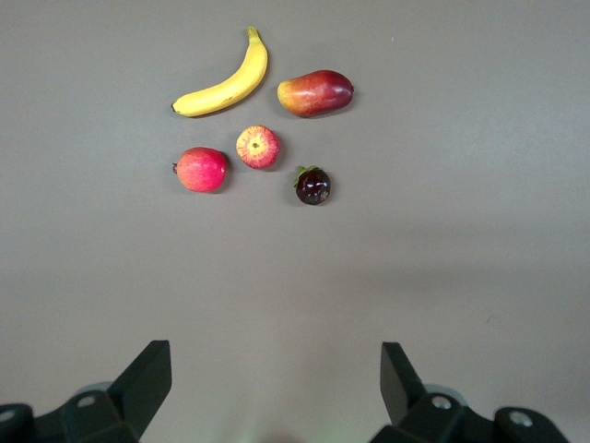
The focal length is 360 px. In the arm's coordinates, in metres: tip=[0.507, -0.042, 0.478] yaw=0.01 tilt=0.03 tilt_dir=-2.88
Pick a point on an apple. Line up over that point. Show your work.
Apple: at (259, 147)
Going straight down, the gripper lands at: (300, 234)
Gap right in the picture ≈ -0.061 m
Gap up in the picture ≈ 0.148 m
Picture right, in the arm's axes = (cos(yaw), sin(yaw)) = (cos(0.01), sin(0.01)) = (1.000, 0.010)
Picture up, in the arm's axes = (-sin(yaw), cos(yaw)) = (-0.010, 1.000)
Move = gap right * picture right + gap up * picture up = -0.061 * (1.000, 0.010) + 0.148 * (-0.010, 1.000) = (-0.062, 0.147) m
Goal = tip + move = (0.507, -0.042) + (-0.062, 0.147) = (0.445, 0.105) m
Length of the move = sqrt((-0.062)^2 + 0.147^2) = 0.160 m
Lined up to begin with (within 0.02 m)? 0.160 >= 0.02, so no
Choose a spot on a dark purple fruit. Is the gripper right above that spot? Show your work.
Dark purple fruit: at (313, 185)
Going straight down, the gripper lands at: (300, 234)
Gap right in the picture ≈ 0.025 m
Gap up in the picture ≈ 0.085 m
Picture right, in the arm's axes = (cos(yaw), sin(yaw)) = (cos(0.01), sin(0.01)) = (1.000, 0.010)
Picture up, in the arm's axes = (-sin(yaw), cos(yaw)) = (-0.010, 1.000)
Move = gap right * picture right + gap up * picture up = 0.025 * (1.000, 0.010) + 0.085 * (-0.010, 1.000) = (0.024, 0.085) m
Goal = tip + move = (0.507, -0.042) + (0.024, 0.085) = (0.531, 0.043) m
Length of the move = sqrt(0.024^2 + 0.085^2) = 0.088 m
Lined up (within 0.02 m)? 0.088 >= 0.02, so no
